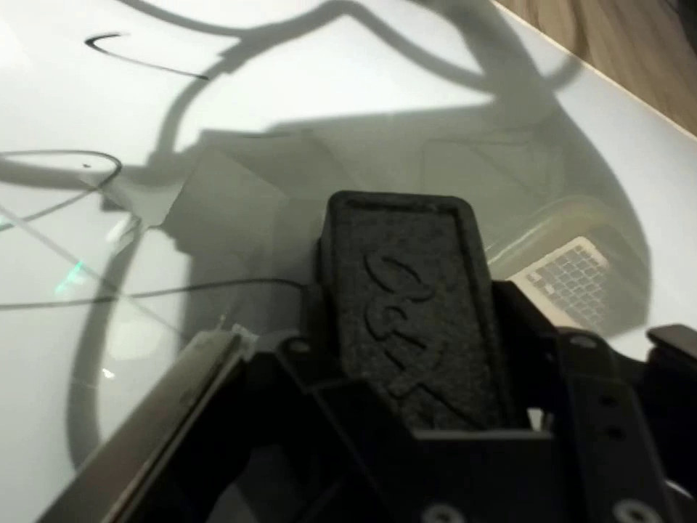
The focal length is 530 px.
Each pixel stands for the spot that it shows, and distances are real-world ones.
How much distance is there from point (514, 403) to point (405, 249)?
54 millimetres

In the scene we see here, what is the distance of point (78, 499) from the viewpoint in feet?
0.254

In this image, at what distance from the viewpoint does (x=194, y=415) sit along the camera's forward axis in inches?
3.80

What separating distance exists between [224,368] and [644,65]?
2.211 feet

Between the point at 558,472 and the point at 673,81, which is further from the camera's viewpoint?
the point at 673,81

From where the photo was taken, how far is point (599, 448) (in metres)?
0.085

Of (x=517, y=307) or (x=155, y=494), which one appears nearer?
(x=155, y=494)

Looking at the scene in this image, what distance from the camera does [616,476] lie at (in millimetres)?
78

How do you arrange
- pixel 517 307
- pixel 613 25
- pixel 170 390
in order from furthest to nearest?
pixel 613 25 > pixel 517 307 > pixel 170 390

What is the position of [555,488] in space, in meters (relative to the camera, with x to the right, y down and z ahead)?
(0.033, 0.036, 0.086)

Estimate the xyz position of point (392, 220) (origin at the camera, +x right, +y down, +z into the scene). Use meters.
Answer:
(0.014, -0.013, 0.171)

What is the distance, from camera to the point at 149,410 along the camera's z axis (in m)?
0.097

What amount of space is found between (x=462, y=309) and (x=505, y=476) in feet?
0.225

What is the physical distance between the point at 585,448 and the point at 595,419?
1.1cm

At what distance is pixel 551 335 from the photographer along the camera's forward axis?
0.436 feet

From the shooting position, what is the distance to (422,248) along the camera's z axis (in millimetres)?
166

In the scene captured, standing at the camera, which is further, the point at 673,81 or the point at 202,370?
the point at 673,81

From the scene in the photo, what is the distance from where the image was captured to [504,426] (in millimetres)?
133

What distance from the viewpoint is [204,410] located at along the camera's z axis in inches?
3.90

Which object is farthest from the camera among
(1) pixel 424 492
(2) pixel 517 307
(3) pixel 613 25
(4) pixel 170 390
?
(3) pixel 613 25

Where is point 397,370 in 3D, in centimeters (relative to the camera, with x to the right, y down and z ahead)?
(1.2, 2.8, 13.8)

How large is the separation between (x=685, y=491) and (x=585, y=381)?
3.7cm
